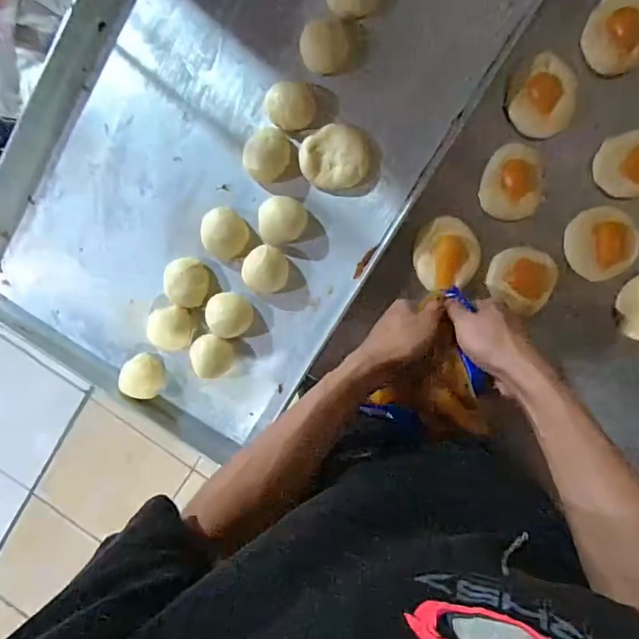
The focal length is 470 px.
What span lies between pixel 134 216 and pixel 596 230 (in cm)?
53.2

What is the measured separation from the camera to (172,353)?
58.3 cm

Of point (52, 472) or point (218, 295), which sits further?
point (52, 472)

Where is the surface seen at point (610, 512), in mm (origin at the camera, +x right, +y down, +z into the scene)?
(212, 141, 349)

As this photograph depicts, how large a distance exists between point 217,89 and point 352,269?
26.7cm

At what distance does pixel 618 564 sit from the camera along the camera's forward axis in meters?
0.337

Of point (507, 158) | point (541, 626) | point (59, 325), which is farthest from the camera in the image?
point (59, 325)

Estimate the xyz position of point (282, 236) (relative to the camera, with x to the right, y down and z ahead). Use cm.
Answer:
(-4.4, -9.6, 54.3)

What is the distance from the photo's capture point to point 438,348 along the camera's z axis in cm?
47.0

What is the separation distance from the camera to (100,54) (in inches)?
22.17

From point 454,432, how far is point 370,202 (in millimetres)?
271

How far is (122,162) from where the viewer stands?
1.867 feet

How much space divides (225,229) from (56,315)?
0.255 metres

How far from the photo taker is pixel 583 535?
362mm

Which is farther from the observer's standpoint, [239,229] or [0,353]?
[0,353]

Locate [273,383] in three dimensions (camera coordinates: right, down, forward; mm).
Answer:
(-59, 80, 579)

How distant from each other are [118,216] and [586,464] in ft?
1.823

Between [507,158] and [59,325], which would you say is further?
[59,325]

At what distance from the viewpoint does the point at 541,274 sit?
53.1 centimetres

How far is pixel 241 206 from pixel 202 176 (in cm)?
6.1

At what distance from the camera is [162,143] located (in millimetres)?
568

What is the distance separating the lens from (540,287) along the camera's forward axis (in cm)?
53.2

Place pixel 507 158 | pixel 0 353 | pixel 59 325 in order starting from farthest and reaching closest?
pixel 0 353
pixel 59 325
pixel 507 158
